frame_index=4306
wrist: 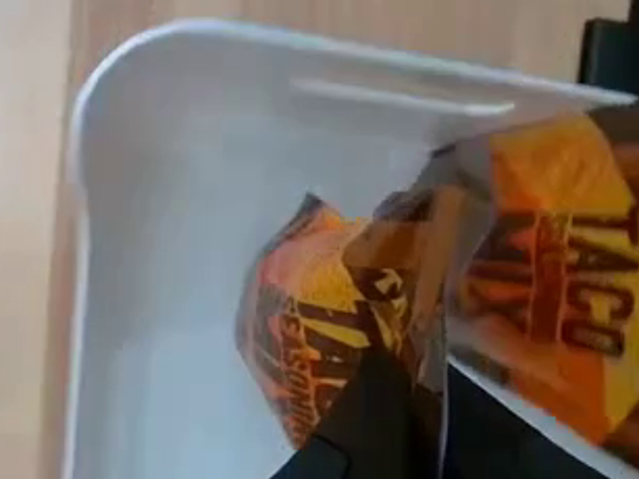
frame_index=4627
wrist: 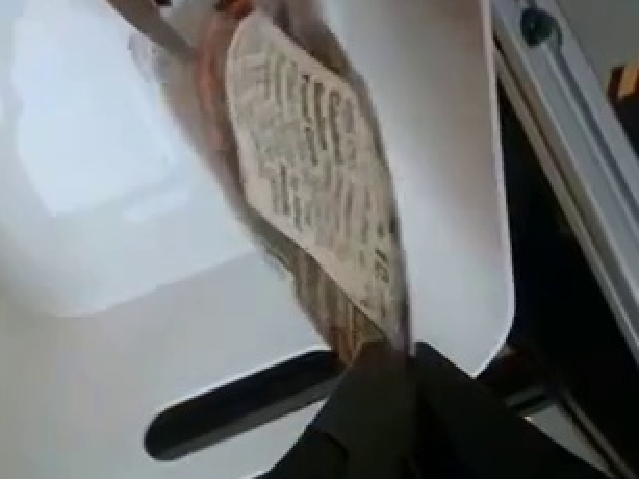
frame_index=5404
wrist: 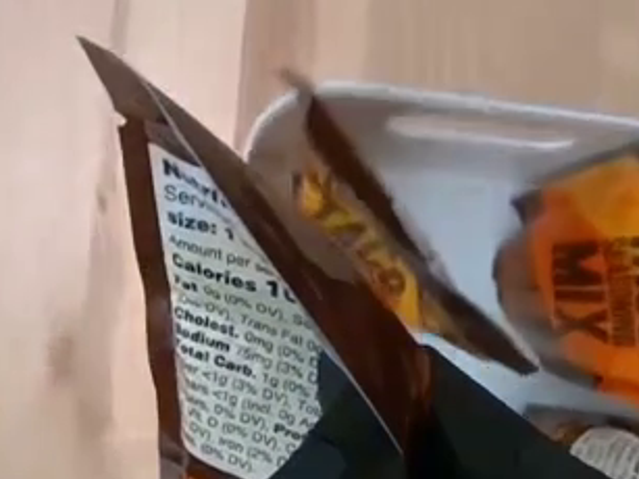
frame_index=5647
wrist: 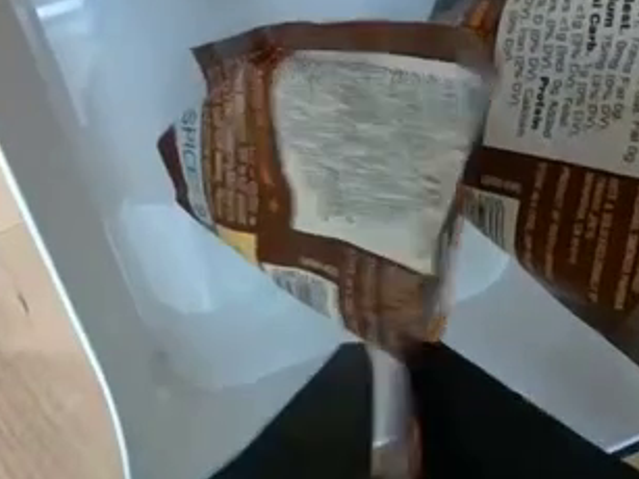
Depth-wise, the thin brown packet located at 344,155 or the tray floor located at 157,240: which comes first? thin brown packet
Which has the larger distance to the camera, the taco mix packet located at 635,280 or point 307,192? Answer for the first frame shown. point 307,192
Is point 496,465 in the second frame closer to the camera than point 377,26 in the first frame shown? yep
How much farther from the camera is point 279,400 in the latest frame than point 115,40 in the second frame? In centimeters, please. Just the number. 3.2
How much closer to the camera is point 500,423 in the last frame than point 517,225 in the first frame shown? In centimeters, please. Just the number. 9.8
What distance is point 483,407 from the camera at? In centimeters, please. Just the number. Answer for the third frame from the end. 7.9
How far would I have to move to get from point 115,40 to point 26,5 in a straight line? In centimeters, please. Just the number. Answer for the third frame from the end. 2.2
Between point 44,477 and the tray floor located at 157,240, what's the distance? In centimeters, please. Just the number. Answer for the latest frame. 8.3
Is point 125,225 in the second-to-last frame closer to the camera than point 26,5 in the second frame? nope
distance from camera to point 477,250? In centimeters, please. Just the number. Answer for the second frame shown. 16.0
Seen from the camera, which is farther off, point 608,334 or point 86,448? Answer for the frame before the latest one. point 86,448
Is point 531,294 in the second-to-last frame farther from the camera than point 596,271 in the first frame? yep
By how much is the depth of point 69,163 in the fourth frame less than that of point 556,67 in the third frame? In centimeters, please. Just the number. 8.4
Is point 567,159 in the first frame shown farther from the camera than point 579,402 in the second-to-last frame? nope
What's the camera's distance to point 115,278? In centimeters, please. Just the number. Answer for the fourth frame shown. 19.4
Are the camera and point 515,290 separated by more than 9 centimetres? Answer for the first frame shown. yep
